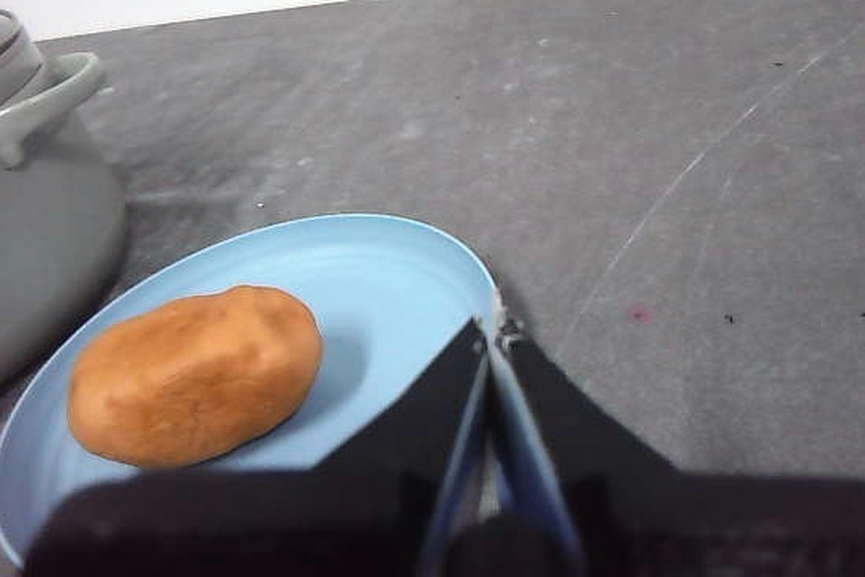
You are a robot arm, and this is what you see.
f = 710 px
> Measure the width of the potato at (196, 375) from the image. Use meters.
0.062 m
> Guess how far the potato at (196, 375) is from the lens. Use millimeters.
249 mm
